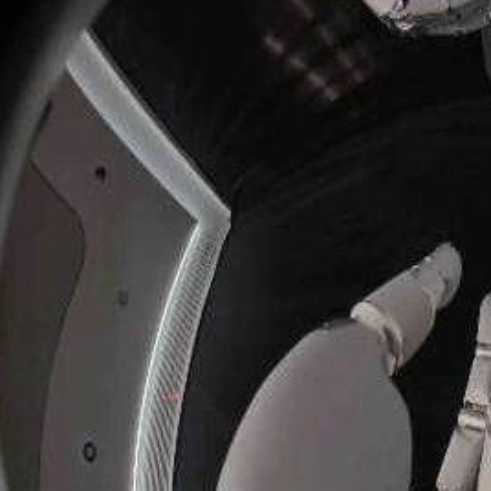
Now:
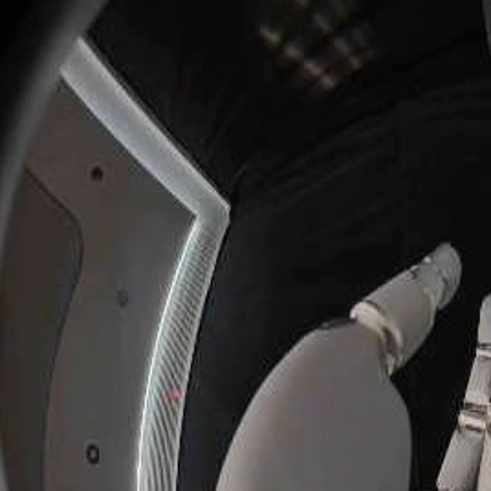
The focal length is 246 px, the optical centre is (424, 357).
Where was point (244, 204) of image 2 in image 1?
[245, 211]
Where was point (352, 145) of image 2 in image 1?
[353, 157]
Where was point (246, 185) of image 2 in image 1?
[247, 193]
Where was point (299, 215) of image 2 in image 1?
[300, 223]
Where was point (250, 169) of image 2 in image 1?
[251, 176]
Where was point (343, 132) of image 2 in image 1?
[344, 144]
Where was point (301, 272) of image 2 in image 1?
[301, 279]
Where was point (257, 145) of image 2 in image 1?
[259, 153]
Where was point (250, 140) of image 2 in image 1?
[252, 147]
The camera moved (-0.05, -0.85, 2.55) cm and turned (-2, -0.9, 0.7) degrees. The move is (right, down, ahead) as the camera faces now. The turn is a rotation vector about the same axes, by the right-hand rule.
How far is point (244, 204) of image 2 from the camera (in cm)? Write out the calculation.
Match in image 1: (245, 211)
Lens distortion: too large to triangulate
Estimated depth ≈ 130.4 cm
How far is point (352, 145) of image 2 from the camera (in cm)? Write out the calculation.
Match in image 1: (353, 157)
Lens distortion: too large to triangulate
Estimated depth ≈ 100.2 cm
